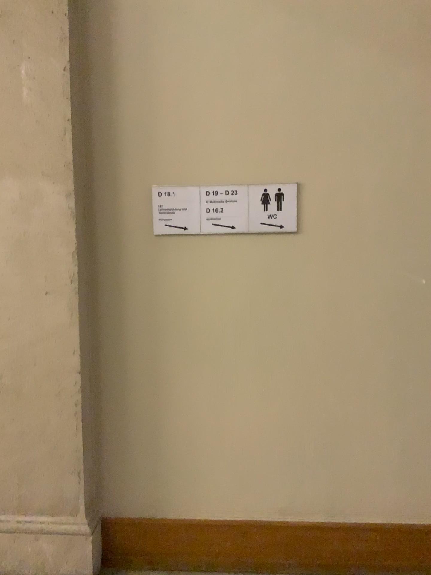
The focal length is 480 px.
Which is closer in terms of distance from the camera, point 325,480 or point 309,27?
point 309,27

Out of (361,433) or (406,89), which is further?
(361,433)

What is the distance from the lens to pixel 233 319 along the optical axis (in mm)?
2135

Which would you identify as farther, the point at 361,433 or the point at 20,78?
the point at 361,433

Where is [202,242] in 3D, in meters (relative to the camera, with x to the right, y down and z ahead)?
(-0.06, -0.17, 2.12)

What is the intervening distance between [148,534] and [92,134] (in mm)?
1839

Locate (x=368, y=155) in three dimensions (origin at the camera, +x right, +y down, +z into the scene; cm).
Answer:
(65, -54, 203)

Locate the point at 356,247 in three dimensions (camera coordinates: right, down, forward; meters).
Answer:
(0.62, -0.15, 2.07)

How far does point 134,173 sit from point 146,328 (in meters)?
0.70

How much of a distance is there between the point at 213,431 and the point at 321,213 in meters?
1.09

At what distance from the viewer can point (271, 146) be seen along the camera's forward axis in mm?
2059

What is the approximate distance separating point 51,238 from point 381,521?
1.93 m

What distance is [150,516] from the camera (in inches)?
88.0

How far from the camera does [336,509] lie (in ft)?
7.13

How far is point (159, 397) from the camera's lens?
2189 mm

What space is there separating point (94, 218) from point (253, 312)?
83cm

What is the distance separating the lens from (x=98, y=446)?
7.30 feet

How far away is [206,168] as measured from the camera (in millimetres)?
2090

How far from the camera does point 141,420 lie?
2205mm

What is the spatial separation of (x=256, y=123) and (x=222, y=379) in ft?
3.74

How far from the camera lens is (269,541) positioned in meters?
2.18
